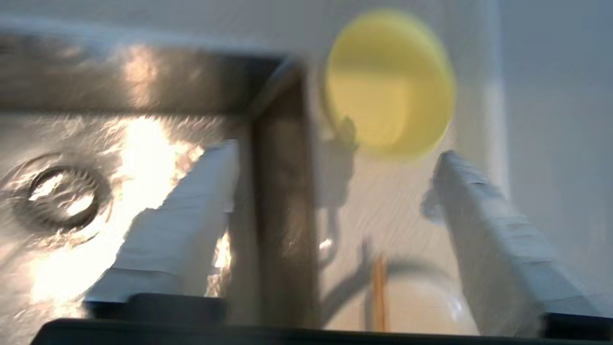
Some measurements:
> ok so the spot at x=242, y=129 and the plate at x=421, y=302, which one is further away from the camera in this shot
spot at x=242, y=129
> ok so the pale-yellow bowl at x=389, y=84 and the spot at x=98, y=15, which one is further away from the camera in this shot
pale-yellow bowl at x=389, y=84
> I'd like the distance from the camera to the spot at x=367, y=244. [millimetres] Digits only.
284
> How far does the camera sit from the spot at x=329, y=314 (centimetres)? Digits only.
26.6
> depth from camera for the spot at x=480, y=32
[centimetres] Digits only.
32.8
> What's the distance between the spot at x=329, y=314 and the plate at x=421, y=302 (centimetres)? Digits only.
9.1
